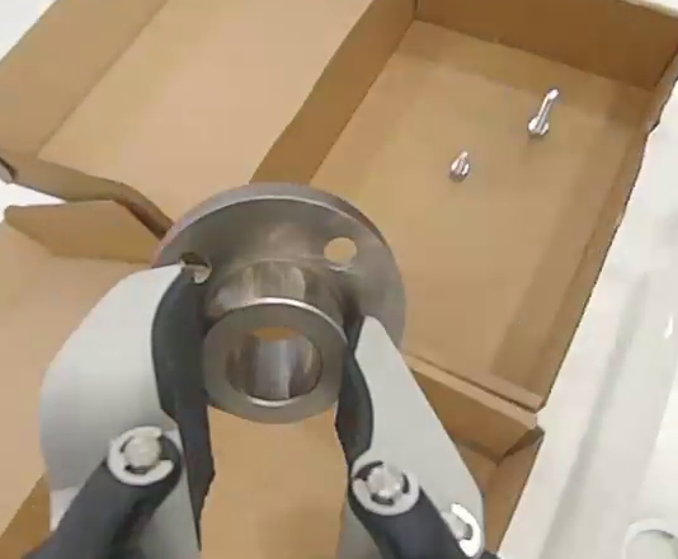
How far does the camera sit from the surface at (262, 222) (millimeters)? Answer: 117 mm
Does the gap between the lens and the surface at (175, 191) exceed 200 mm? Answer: yes
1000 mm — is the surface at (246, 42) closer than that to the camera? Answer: yes
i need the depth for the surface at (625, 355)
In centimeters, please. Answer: 41.4 cm
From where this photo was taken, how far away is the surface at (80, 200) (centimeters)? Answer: 40.8 cm
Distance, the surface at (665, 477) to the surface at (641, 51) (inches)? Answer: 12.2 in
